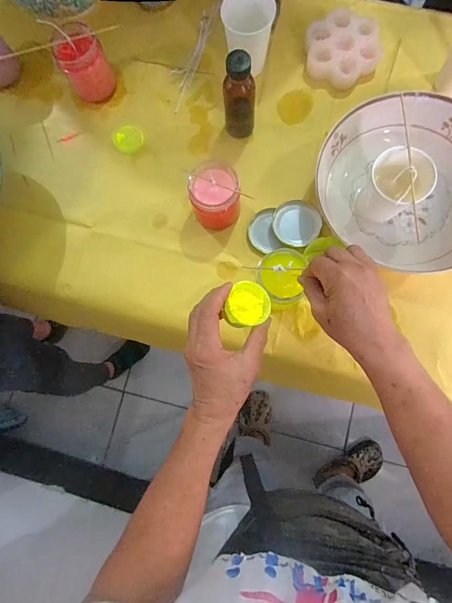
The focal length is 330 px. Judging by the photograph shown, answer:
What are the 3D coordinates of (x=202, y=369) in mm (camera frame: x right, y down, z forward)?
(-23, 67, 322)

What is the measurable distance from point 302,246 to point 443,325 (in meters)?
0.221

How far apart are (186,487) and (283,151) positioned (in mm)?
463

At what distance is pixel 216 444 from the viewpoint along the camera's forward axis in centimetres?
33.0

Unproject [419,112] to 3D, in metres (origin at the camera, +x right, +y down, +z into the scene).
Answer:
(0.261, -0.254, 0.443)

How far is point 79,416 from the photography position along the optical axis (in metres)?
1.054

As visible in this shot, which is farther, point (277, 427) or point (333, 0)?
point (277, 427)

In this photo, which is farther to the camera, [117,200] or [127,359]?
[127,359]

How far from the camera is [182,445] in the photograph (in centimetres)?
33.4

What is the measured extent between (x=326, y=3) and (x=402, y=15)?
0.116 meters

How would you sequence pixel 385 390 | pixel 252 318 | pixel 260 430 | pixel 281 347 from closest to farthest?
pixel 385 390 < pixel 252 318 < pixel 281 347 < pixel 260 430

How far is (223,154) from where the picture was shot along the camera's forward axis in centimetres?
49.9

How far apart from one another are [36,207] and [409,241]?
0.541 m

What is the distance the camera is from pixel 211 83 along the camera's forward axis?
0.504 meters

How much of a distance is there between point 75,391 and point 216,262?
72.5cm

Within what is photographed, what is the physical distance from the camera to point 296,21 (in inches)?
19.55

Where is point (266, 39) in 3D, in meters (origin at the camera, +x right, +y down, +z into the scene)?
(0.056, -0.361, 0.453)

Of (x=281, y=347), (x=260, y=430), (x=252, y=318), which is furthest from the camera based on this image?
(x=260, y=430)

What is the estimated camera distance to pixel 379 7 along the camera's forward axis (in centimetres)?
49.3

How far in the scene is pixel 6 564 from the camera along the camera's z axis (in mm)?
638

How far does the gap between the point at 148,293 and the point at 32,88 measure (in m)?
0.371

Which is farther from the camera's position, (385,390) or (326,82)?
(326,82)

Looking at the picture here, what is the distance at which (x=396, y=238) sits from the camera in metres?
0.461
